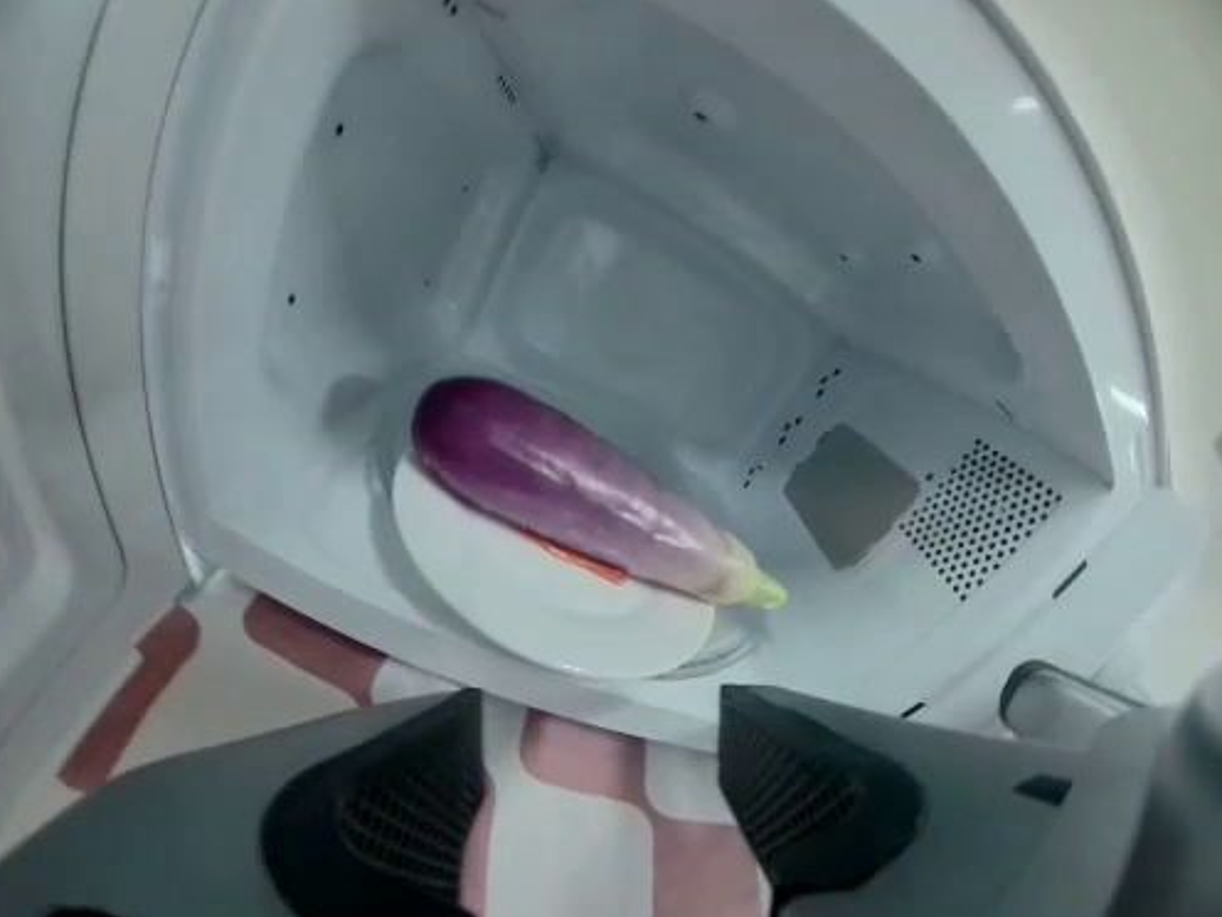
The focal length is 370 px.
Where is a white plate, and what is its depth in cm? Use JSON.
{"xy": [553, 612], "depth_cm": 13.7}
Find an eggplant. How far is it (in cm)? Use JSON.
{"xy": [518, 459], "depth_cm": 12.6}
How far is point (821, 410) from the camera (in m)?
0.267
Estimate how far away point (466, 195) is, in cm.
18.4
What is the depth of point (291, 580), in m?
0.109
